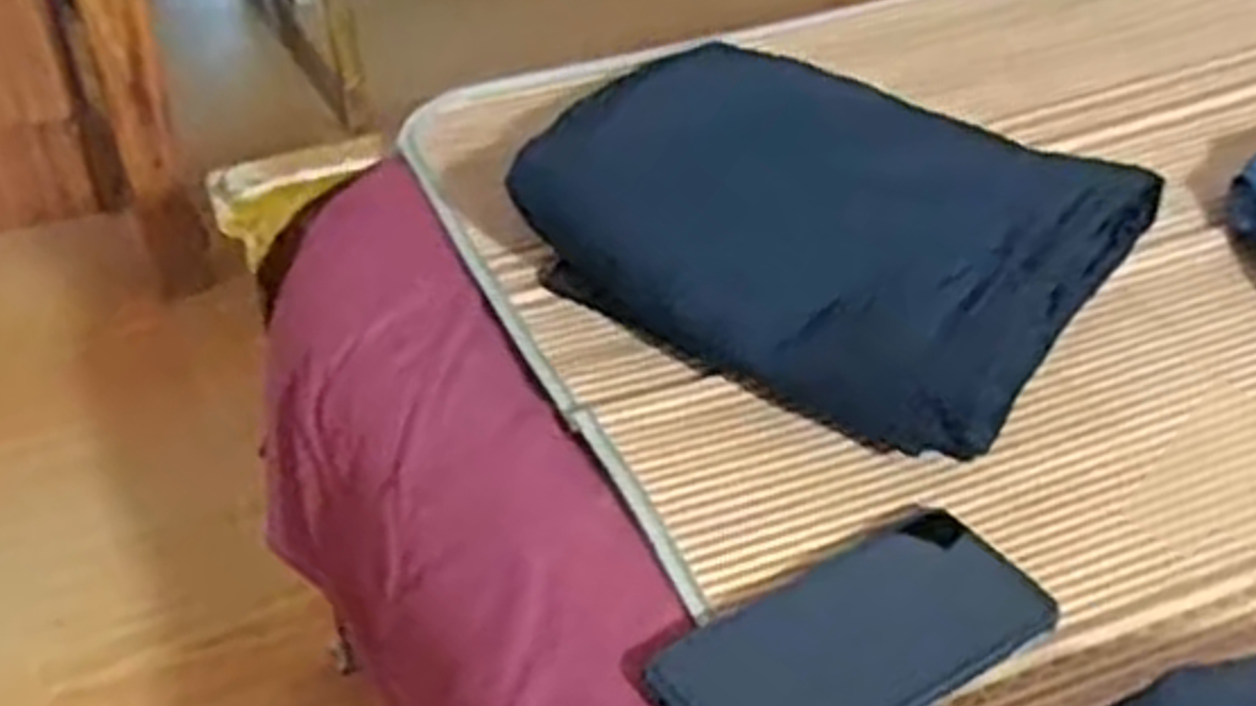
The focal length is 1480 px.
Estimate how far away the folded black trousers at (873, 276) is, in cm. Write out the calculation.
Edge pixels: (516, 152), (1066, 325)
Actual size ~ 29.3 cm
Size in pixels = sqrt((1066 - 516)**2 + (325 - 152)**2) = 577 px
Distance from the camera = focal length * actual size / size in pixels = 1480 * 29.3 / 577 = 75.2 cm
